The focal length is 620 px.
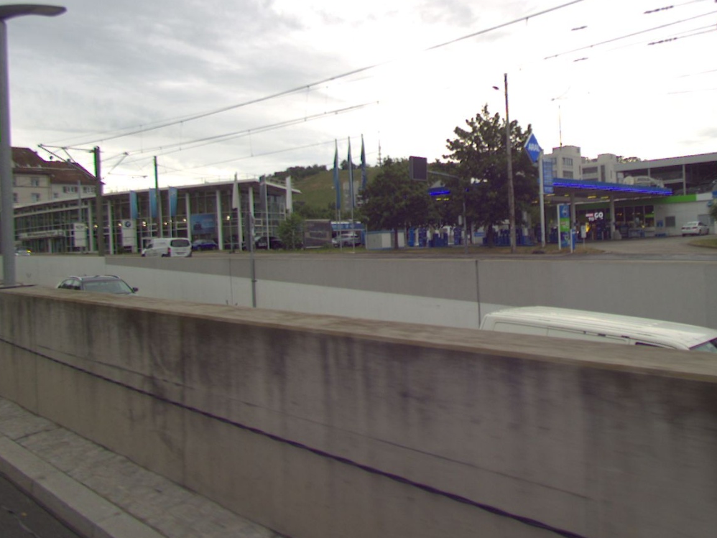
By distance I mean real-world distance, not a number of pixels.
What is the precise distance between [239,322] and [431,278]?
8559mm

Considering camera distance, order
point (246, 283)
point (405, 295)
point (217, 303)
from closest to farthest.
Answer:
point (405, 295)
point (246, 283)
point (217, 303)

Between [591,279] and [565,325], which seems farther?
[591,279]

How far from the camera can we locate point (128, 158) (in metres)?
42.5

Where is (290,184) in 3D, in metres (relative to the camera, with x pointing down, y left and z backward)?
(-9.28, 7.45, -70.74)

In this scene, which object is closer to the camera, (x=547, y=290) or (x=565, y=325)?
(x=565, y=325)

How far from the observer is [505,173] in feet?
138

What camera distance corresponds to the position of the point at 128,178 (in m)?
42.5

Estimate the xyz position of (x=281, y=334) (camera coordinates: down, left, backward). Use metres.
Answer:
(1.90, 2.23, -19.13)

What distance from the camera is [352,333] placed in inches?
662

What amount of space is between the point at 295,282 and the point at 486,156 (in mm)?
28002

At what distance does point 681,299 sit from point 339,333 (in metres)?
9.33

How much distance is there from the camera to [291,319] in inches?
741

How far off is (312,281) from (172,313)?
334 inches

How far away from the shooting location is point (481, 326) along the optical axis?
9.03 metres

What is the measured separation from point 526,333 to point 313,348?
938cm

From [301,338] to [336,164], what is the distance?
4020cm

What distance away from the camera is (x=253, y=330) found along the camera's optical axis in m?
19.9

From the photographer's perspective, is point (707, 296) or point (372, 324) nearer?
point (707, 296)

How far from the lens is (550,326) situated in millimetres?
8188

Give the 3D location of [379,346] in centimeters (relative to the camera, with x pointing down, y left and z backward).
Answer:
(193, -59, -1609)

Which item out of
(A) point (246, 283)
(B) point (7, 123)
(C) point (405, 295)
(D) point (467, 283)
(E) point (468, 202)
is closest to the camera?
(B) point (7, 123)

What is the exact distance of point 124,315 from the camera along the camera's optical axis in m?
20.8
